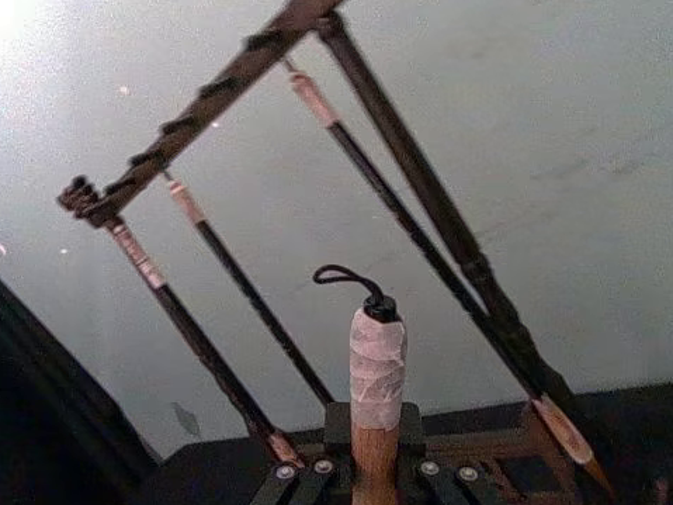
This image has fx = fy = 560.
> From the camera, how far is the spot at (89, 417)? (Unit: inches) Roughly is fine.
40
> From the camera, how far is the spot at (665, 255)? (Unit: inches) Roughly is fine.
14
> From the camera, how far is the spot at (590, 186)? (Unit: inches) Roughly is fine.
14
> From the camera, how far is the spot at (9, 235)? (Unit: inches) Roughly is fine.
35
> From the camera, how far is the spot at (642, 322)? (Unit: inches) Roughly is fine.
16
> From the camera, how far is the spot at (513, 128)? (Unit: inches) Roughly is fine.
15
